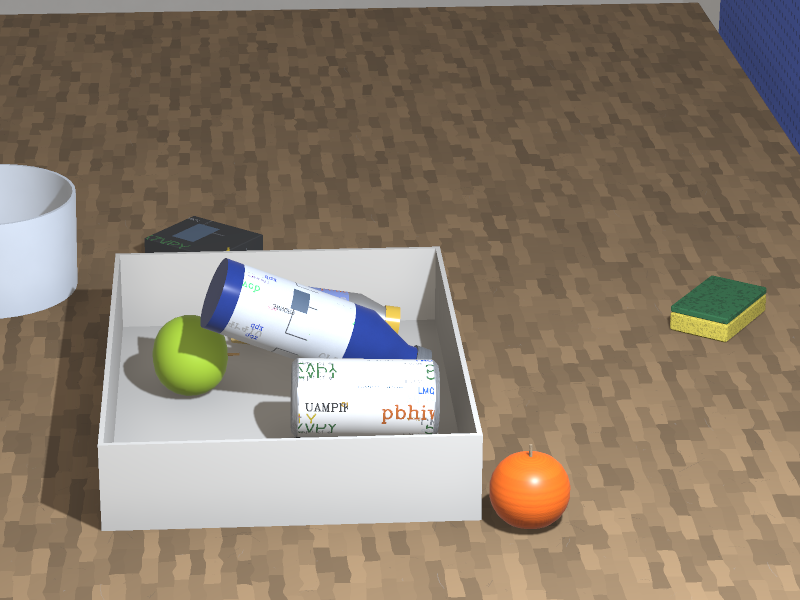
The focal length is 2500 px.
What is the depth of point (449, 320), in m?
2.19
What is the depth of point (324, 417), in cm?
206.2
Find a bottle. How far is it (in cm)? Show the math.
Location: (297, 318)
Endpoints: (208, 290), (403, 358)
Size in the image = sqrt((403 - 208)^2 + (358 - 290)^2) = 207 px
Real size: about 17.7 cm
Distance from the camera = focal length * real size / size in the image = 2500 * 17.7 / 207 = 213.8 cm
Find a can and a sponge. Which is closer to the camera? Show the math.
Can: at (364, 397), depth: about 206.1 cm
Sponge: at (718, 308), depth: about 232.2 cm
Depths: 206.1 < 232.2
Answer: can
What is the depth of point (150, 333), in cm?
231.7
